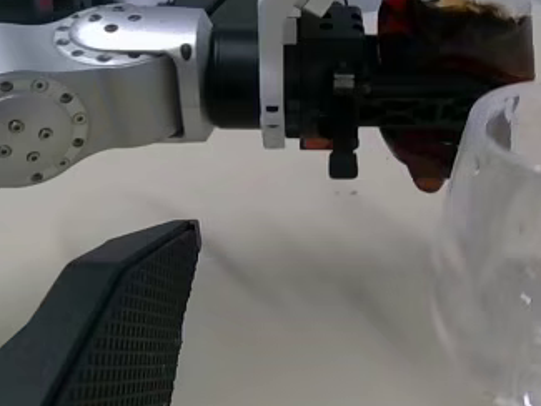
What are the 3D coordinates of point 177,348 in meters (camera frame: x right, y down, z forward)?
(-0.013, 0.021, 0.097)

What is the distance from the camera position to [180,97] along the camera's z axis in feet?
0.95

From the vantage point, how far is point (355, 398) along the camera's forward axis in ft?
0.98

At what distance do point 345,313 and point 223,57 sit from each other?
0.487ft

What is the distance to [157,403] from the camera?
8.6 centimetres

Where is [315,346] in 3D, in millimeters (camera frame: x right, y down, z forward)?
(23, 72, 329)

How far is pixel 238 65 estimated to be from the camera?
28.3cm

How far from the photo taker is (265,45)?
0.876 feet

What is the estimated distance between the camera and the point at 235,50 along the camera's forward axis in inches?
11.20

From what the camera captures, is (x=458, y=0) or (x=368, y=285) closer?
(x=458, y=0)

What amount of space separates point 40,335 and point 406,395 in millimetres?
257

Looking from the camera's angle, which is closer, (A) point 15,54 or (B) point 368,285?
(A) point 15,54

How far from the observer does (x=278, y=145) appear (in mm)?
297

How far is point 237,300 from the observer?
360 mm

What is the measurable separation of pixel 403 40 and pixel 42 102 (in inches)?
5.92

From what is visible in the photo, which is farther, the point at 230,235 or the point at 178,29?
the point at 230,235

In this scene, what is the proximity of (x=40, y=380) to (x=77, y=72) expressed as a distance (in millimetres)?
227

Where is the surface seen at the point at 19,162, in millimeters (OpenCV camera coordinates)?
(-104, -17, 288)

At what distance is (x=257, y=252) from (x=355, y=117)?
134mm

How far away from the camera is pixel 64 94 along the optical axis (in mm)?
278
